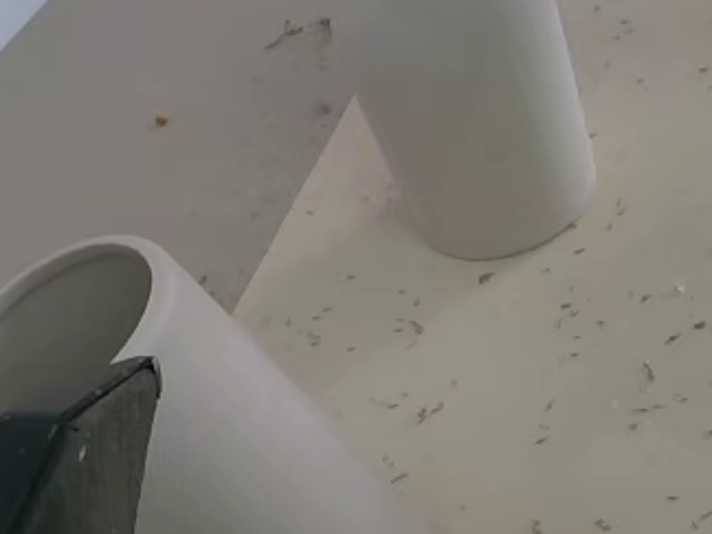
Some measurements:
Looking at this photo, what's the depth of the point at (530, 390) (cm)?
29.0
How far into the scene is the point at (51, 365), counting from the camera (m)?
0.194
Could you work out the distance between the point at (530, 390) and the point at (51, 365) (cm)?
16.1
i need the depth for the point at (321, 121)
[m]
0.463
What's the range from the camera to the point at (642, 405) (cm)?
26.8
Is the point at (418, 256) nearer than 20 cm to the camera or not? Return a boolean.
False
